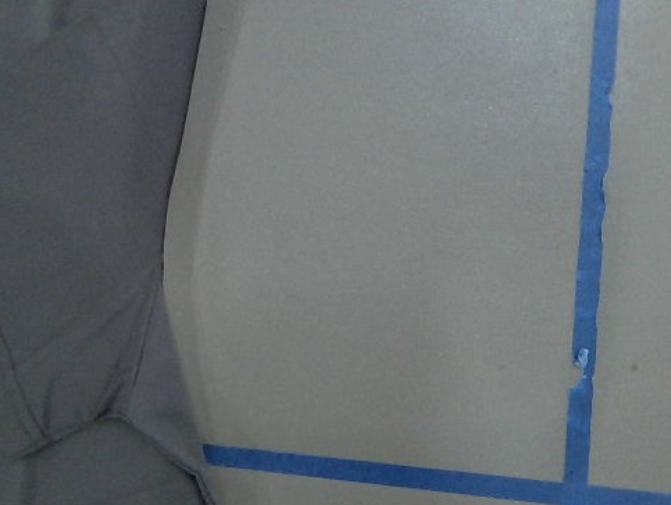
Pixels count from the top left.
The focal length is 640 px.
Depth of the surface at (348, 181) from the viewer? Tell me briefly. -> 29.9 cm.
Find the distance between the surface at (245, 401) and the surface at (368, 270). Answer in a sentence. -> My estimate is 8.4 cm.
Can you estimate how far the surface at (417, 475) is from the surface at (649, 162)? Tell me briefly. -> ~17.0 cm
